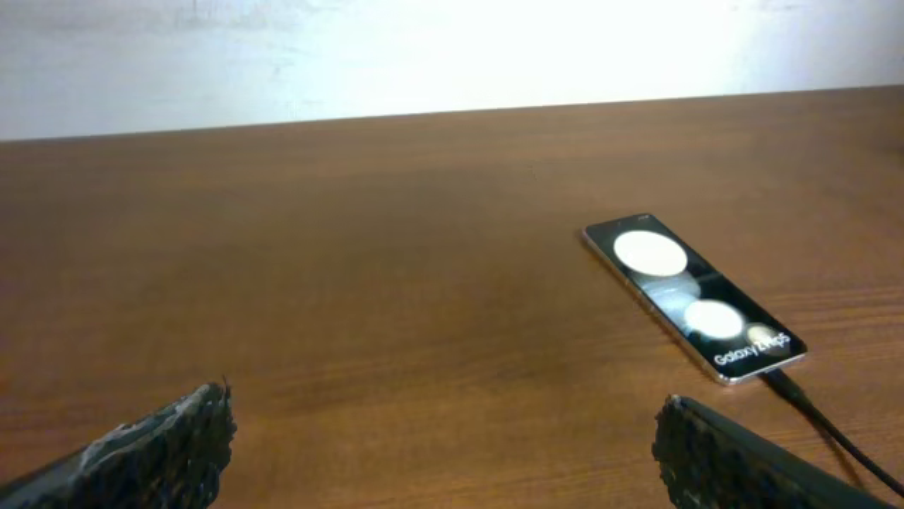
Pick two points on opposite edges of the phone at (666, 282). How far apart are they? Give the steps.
Actual size ≈ 16.7 cm
Opposite edges: (597, 224), (770, 369)
Size in pixels = √((770 - 597)² + (369 - 224)²) = 226 px
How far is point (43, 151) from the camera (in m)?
0.517
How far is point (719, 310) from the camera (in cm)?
32.0
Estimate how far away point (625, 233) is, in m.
0.389
